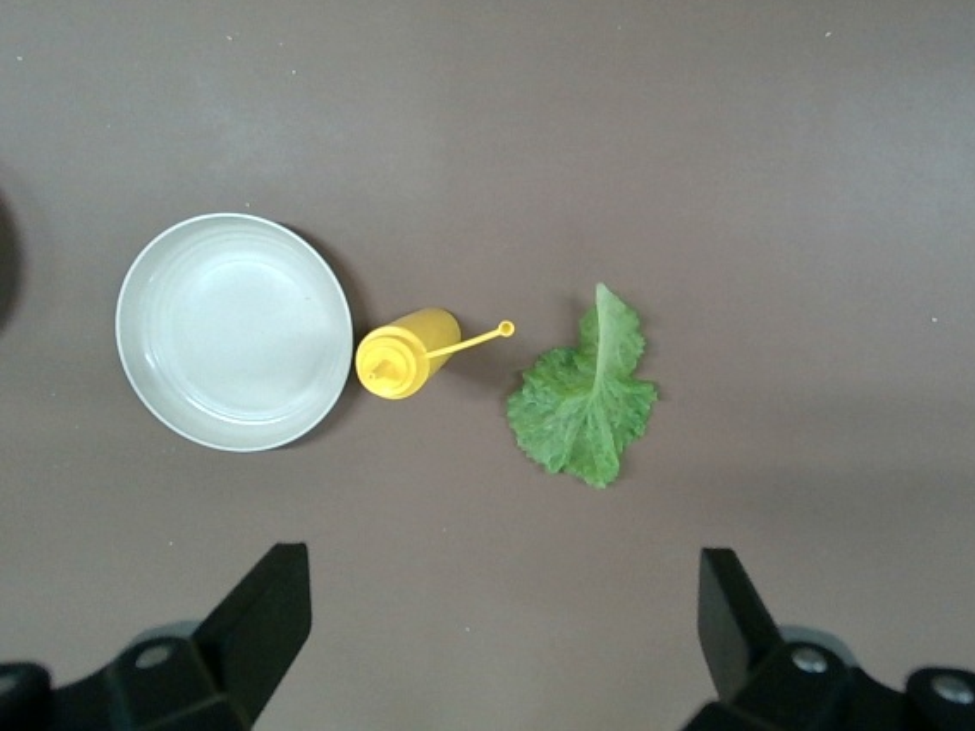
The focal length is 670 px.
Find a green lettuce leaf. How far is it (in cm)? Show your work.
Pixel: (578, 408)
Edge pixels: (538, 464), (643, 338)
Size in pixels = sqrt((643 - 538)**2 + (464 - 338)**2) = 164 px
Real size ~ 13.7 cm
Depth = focal length * real size / size in pixels = 670 * 13.7 / 164 = 56.0 cm
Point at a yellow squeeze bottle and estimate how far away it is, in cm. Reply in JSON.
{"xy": [399, 353], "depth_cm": 41.3}
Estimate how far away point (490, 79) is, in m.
0.537
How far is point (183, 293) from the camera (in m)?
0.561
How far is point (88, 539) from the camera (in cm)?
60.1
